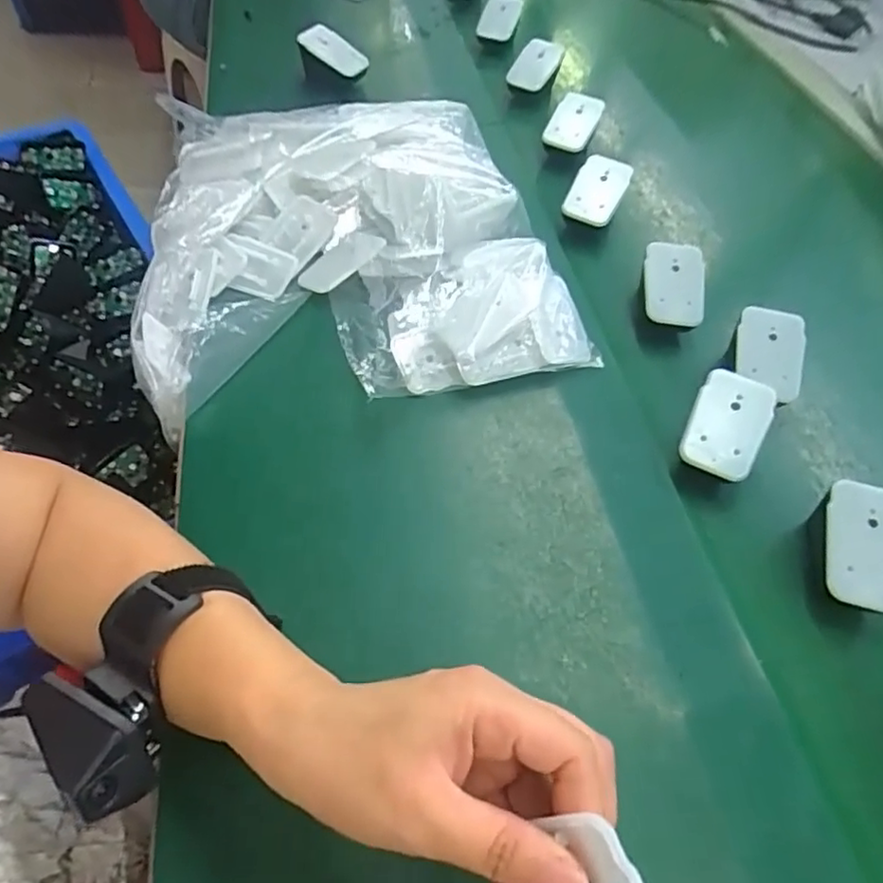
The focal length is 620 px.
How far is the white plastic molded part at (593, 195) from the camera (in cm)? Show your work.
Edges: (613, 159), (581, 222)
True size ≈ 6.0 cm
Apparent size = √((613 - 581)² + (222 - 159)²) = 71 px
Distance = focal length · true size / apparent size = 620 · 6.0 / 71 = 52.4 cm
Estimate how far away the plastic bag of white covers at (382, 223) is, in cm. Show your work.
Edges: (131, 352), (599, 352)
True size ≈ 35.8 cm
Apparent size = 599 - 131 = 468 px
Distance = focal length · true size / apparent size = 620 · 35.8 / 468 = 47.4 cm
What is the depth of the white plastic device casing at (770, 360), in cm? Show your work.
Edges: (778, 310), (778, 404)
True size ≈ 6.3 cm
Apparent size = 404 - 310 = 94 px
Distance = focal length · true size / apparent size = 620 · 6.3 / 94 = 41.6 cm
